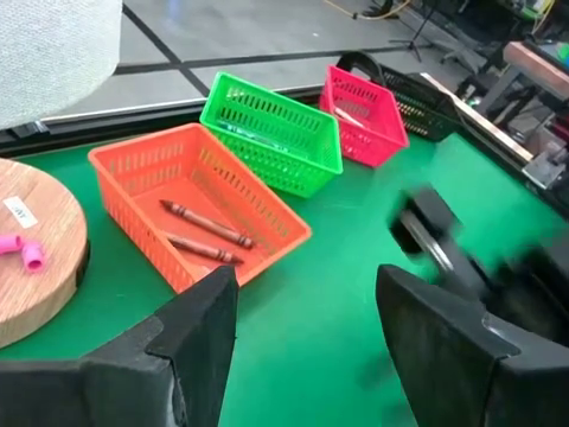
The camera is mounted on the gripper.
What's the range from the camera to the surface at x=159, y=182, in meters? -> 0.330 meters
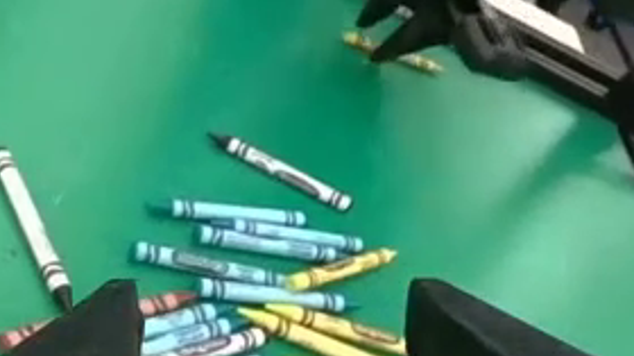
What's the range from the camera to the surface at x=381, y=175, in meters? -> 0.484 meters
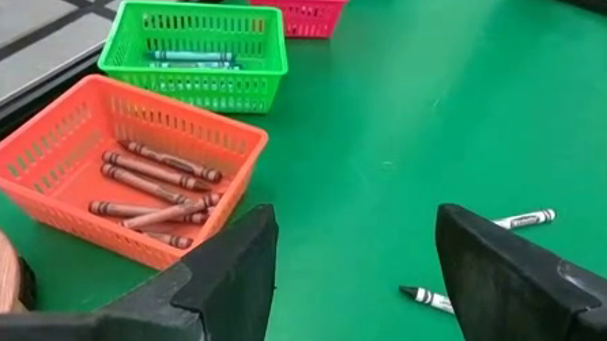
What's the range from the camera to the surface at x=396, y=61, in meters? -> 0.562 meters
